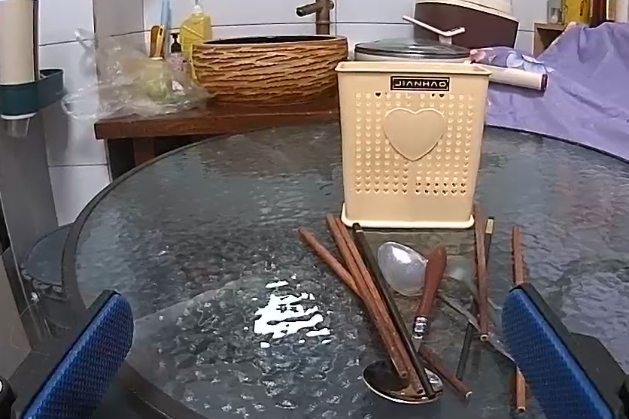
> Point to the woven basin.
x=271, y=70
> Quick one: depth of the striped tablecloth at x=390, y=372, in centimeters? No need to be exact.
This image doesn't seem to have a striped tablecloth in it.
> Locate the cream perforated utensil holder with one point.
x=411, y=147
